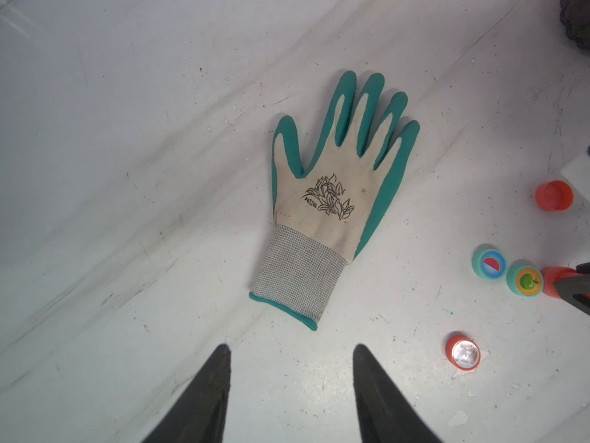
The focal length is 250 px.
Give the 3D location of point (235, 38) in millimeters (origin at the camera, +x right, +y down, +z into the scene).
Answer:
(-63, -181, 261)

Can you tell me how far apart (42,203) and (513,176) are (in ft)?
1.560

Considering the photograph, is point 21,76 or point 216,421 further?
point 21,76

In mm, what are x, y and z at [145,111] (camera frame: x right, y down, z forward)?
(-159, -109, 261)

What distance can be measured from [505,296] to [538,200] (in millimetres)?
89

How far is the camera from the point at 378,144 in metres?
0.222

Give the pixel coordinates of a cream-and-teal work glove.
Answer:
[332,192]

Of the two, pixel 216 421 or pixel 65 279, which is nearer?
pixel 216 421

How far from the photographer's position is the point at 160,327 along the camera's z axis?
0.807 ft

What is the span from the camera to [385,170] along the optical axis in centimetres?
22.5

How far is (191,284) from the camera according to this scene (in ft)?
0.809

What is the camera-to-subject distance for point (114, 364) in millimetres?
247

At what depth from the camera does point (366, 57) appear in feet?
0.823

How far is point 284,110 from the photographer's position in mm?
252

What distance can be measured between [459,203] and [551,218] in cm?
8.4

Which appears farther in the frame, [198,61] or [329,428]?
[198,61]

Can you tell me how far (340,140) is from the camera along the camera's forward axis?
0.761 feet

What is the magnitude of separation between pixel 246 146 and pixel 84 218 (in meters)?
0.183
